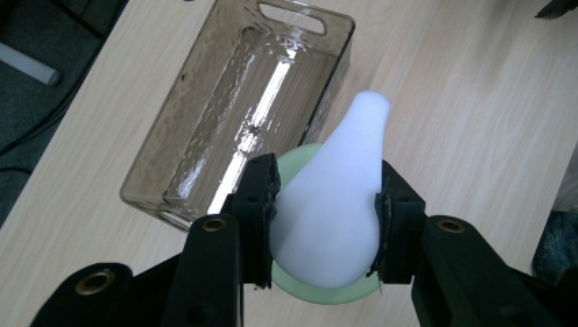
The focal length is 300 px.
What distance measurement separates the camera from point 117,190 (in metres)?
0.39

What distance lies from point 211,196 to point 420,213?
31.8cm

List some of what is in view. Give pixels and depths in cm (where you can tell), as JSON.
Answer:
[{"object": "bin", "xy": [198, 115], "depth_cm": 38.0}, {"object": "green bottle shoulder", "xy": [297, 160]}]

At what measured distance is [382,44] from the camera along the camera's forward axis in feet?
1.19

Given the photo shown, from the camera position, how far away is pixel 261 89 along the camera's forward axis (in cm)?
37.9

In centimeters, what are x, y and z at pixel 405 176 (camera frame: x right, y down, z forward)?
(13.1, 1.4, 33.3)

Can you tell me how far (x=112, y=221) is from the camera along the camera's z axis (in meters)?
0.38

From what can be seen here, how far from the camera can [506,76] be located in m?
0.34

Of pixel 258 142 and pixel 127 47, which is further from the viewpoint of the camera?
pixel 127 47

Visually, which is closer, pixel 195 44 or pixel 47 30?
pixel 195 44

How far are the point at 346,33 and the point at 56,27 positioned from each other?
1486 mm

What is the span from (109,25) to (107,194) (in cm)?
114.0

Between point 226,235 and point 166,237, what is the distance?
1.111 ft

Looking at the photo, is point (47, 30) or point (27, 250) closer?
point (27, 250)

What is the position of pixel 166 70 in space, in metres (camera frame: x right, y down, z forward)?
(-0.169, -0.130, 0.408)

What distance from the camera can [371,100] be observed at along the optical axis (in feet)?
0.40

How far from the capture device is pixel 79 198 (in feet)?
1.30

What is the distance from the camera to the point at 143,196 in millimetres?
335
